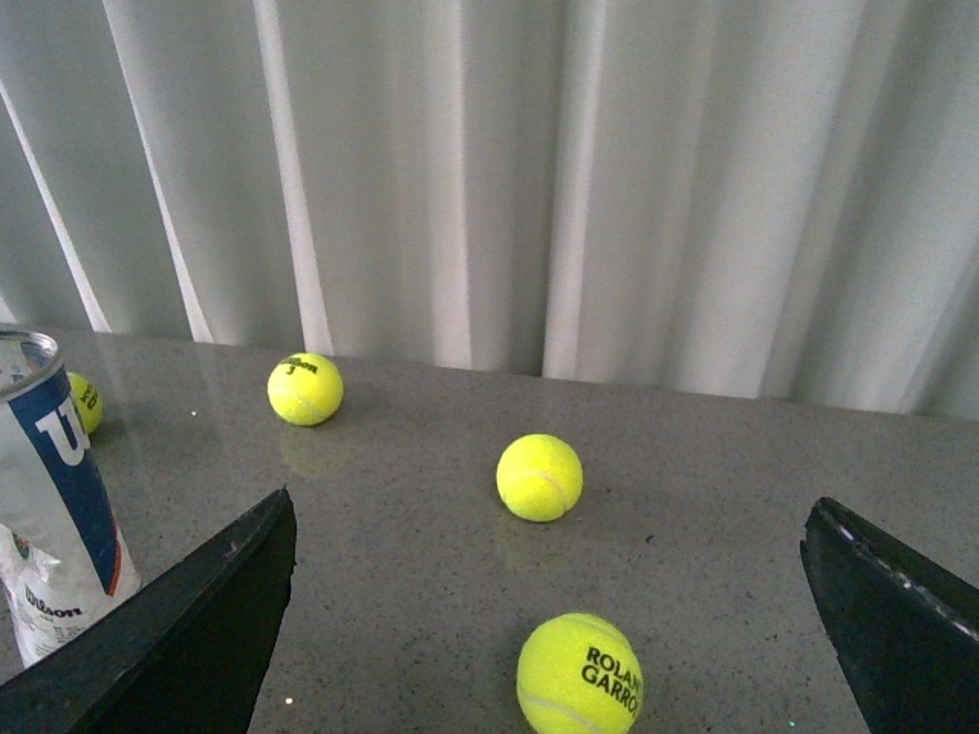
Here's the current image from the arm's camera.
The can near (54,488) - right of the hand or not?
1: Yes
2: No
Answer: 2
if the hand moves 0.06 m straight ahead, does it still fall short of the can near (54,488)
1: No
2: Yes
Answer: 2
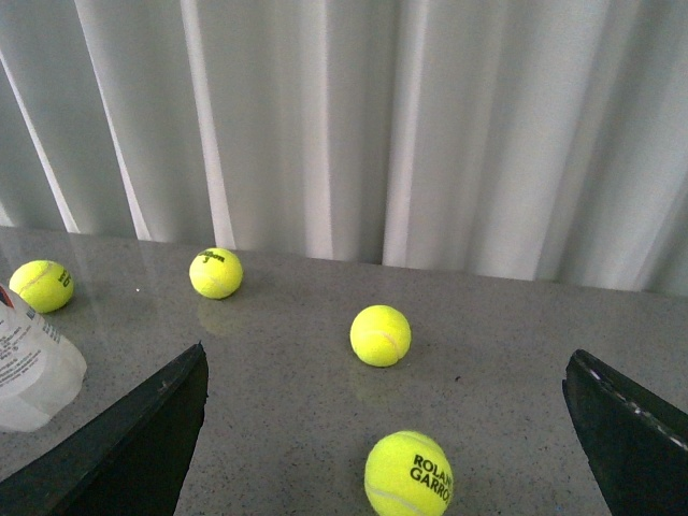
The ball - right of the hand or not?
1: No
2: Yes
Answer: 2
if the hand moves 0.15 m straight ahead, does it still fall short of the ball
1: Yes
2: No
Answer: 2
